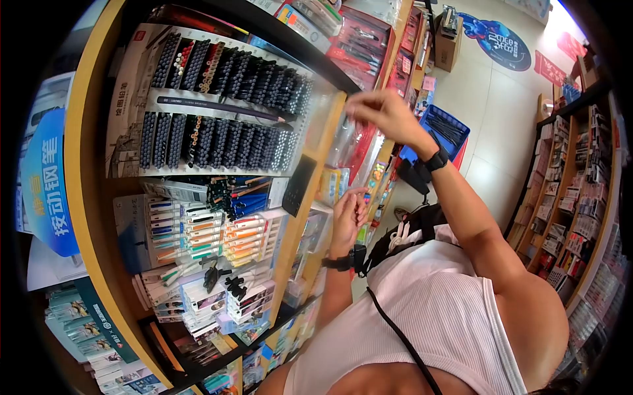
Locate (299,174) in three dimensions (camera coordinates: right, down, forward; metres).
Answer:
(-0.069, -0.085, 0.501)

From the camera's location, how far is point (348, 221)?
43.3 centimetres

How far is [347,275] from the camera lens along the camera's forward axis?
18.46 inches

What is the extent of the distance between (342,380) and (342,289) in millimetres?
302

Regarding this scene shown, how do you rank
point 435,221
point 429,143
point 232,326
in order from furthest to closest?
point 232,326 → point 435,221 → point 429,143

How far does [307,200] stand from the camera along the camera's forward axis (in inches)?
20.41

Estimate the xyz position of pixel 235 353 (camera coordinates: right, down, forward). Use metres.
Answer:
(-0.362, 0.575, 0.597)

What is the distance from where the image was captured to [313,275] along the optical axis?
861 millimetres

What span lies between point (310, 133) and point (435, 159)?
0.30 meters

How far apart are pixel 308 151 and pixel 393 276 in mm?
343

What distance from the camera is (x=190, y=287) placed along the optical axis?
0.45 m

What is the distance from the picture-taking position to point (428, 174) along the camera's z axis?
0.30m

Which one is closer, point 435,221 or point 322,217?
point 435,221

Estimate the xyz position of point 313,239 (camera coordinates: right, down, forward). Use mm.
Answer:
(-48, 108, 721)

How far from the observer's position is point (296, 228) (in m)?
0.55

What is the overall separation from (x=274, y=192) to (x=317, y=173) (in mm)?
119

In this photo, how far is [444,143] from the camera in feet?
2.70

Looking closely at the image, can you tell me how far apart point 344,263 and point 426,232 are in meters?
0.21

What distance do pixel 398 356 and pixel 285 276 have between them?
50.3 centimetres

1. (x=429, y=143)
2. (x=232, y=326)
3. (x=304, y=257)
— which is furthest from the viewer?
(x=304, y=257)

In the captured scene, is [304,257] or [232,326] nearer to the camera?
[232,326]

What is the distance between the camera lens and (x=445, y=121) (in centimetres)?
81.5

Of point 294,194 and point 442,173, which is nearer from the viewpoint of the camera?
point 442,173
